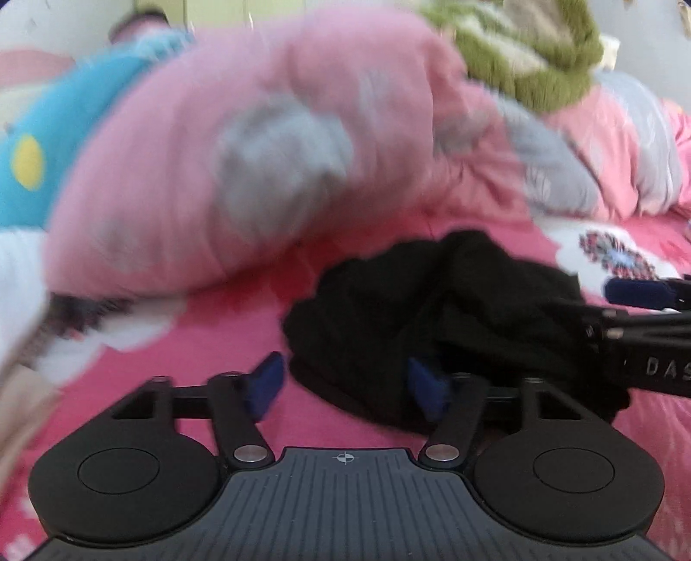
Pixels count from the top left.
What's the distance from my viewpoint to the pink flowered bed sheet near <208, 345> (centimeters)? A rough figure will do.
Approximately 21 cm.

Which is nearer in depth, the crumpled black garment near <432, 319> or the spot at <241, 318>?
The crumpled black garment near <432, 319>, by the look of it.

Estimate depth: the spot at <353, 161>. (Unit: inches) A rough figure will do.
Looks like 8 in.

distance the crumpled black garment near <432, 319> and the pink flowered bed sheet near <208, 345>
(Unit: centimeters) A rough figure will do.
Somewhere around 15 cm.

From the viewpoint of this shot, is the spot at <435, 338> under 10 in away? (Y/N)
Y.

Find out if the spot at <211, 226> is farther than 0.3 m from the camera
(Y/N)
N.

